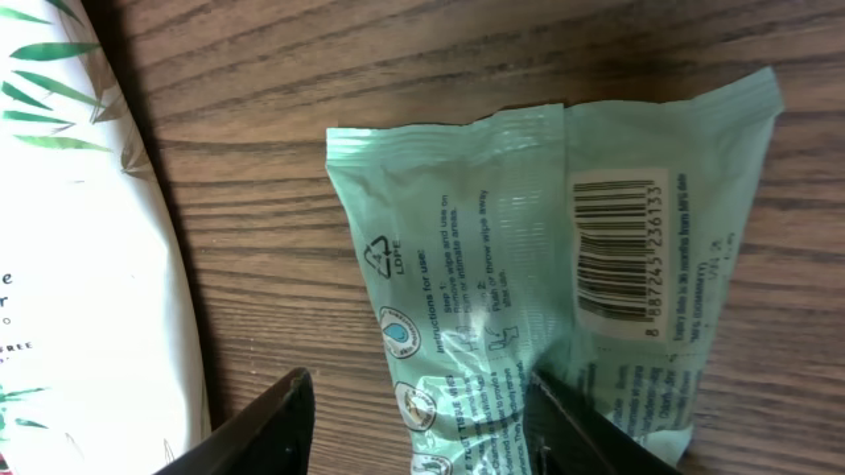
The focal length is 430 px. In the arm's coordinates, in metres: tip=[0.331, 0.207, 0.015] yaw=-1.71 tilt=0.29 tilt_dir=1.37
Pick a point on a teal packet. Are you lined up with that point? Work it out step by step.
Teal packet: pixel (547, 218)
Spot straight below the gripper: (428, 367)
Offset right in the image: about 0.022 m
Offset up in the image: about 0.037 m
Image right, in the arm's axes = (cos(yaw), sin(yaw)) = (cos(-1.71), sin(-1.71)) = (-0.139, -0.990)
Image up, in the arm's axes = (-sin(yaw), cos(yaw)) = (0.990, -0.139)
Move = offset right * image right + offset up * image up = 0.022 * (-0.139, -0.990) + 0.037 * (0.990, -0.139) = (0.034, -0.027) m
Target = tip + move = (0.331, 0.207) + (0.034, -0.027) = (0.365, 0.180) m
Distance to move = sqrt(0.034^2 + (-0.027)^2) = 0.043 m
Lined up (within 0.02 m)? 0.043 >= 0.02, so no
